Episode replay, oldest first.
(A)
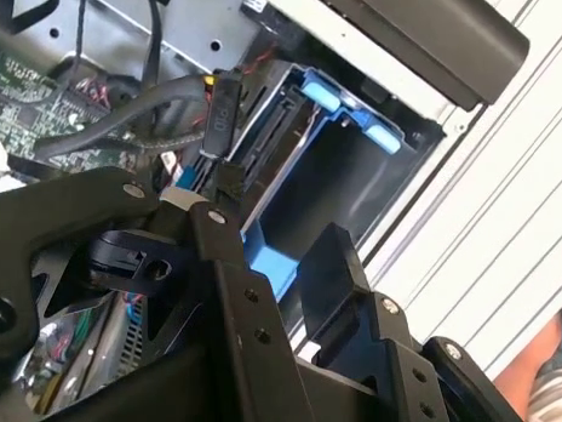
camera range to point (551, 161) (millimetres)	404
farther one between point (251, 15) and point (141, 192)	point (251, 15)
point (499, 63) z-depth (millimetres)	191
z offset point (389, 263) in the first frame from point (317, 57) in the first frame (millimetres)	210
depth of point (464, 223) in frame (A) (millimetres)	411
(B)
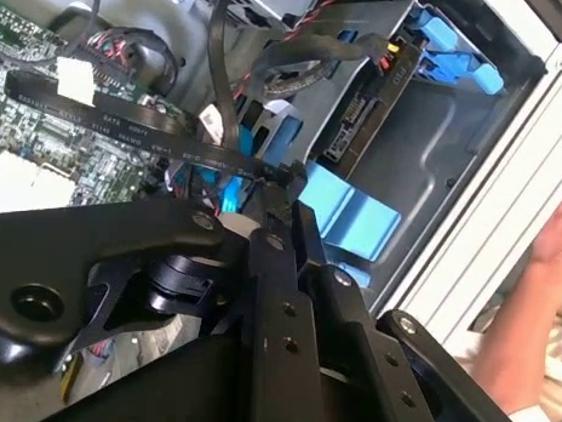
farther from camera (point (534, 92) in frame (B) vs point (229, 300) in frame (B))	point (534, 92) in frame (B)
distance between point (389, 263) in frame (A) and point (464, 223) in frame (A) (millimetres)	71
